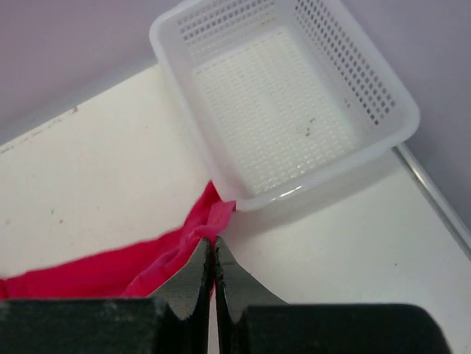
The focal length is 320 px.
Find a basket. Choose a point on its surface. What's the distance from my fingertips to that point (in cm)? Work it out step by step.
Where the fingertips would meet: at (213, 240), depth ≈ 14.9 cm
Basket: at (288, 96), depth ≈ 53.0 cm
Ahead = object depth − fingertip depth = 53.0 − 14.9 = 38.1 cm
Right of the fingertips ≈ 12.1 cm
Down from the fingertips ≈ -19.2 cm
Total distance = √(ahead² + right² + down²) = √(38.1² + 12.1² + (-19.2)²) = 44.3 cm
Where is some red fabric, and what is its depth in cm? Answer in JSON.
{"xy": [82, 274], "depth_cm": 50.6}
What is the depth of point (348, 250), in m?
0.453
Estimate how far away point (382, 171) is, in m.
0.474
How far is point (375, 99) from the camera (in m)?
0.434
